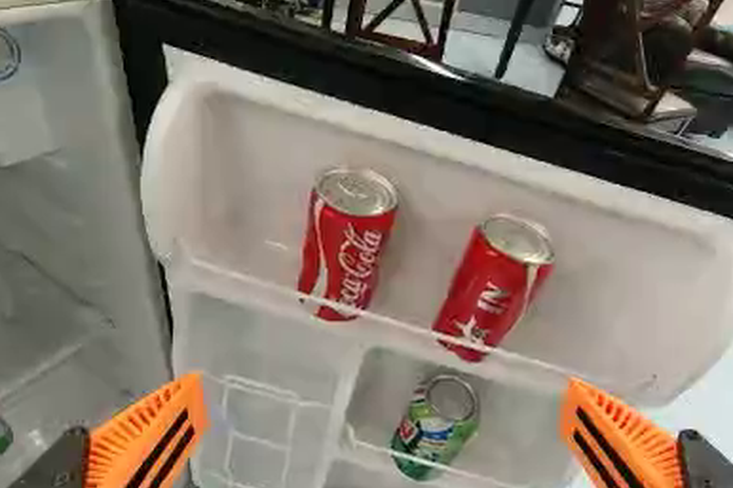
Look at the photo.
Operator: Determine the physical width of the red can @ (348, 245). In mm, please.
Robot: 52 millimeters wide.
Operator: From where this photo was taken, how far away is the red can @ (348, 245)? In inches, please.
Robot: Roughly 11.4 inches.
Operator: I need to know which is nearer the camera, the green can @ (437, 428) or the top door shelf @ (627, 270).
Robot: The nearer one is the top door shelf.
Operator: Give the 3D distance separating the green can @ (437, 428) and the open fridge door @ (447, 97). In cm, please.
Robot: ~27.8 centimeters
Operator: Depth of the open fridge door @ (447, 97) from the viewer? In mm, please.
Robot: 279 millimeters or so.
